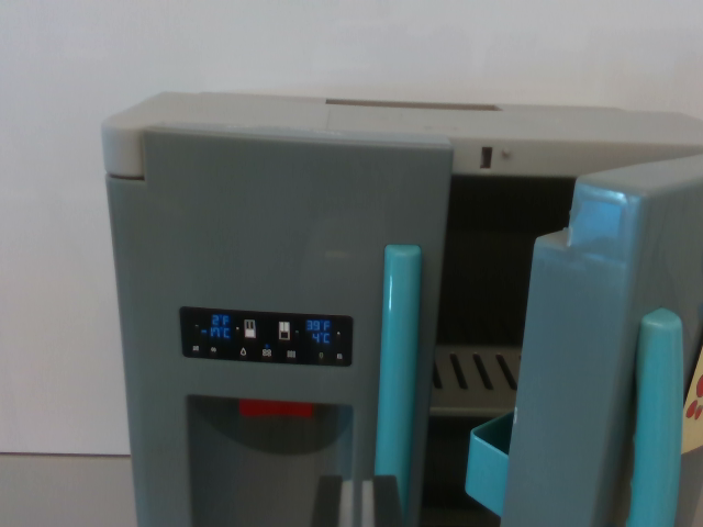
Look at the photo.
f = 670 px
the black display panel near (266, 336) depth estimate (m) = 0.33
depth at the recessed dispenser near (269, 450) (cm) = 40
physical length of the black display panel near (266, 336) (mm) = 84
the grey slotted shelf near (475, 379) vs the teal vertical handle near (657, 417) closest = teal vertical handle
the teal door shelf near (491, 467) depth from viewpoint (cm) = 32
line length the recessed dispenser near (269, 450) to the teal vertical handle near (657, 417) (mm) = 218
